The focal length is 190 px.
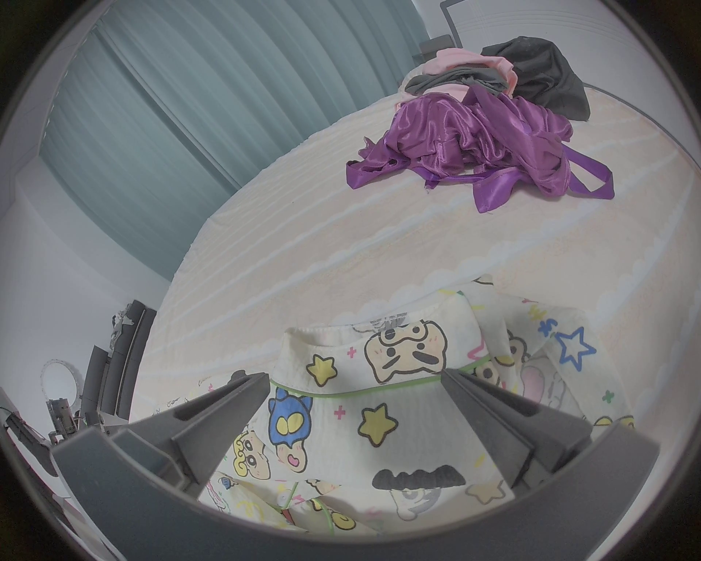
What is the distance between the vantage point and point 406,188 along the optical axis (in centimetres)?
21.8

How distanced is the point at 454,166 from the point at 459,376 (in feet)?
0.700

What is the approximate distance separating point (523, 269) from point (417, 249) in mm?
89

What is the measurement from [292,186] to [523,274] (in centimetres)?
50.3

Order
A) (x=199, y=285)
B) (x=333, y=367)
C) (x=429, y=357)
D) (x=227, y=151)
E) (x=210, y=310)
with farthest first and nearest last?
(x=227, y=151) → (x=199, y=285) → (x=210, y=310) → (x=333, y=367) → (x=429, y=357)

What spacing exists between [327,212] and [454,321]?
0.238 meters

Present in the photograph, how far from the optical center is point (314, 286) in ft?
0.660

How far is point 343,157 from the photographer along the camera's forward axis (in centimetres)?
39.5

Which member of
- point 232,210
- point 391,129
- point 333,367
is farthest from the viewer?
point 232,210

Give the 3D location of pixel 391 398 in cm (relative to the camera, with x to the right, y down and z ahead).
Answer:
(2.5, 7.0, 10.0)

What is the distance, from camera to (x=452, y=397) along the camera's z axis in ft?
0.244

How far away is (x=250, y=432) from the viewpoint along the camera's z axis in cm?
12.6

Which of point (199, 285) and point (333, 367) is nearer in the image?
point (333, 367)

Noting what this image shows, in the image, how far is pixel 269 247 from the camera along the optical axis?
31.0 centimetres

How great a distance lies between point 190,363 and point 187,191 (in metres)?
1.615

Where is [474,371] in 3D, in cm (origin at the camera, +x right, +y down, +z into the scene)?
(6.3, 4.6, 8.0)

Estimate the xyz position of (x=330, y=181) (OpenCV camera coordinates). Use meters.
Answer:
(-0.039, -0.194, 0.344)

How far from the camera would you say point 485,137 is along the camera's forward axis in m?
0.143

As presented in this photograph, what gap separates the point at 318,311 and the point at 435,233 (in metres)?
0.133

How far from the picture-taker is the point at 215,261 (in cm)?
45.5

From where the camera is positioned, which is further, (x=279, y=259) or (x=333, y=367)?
(x=279, y=259)

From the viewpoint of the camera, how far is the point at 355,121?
1.987ft

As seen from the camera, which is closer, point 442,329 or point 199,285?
point 442,329
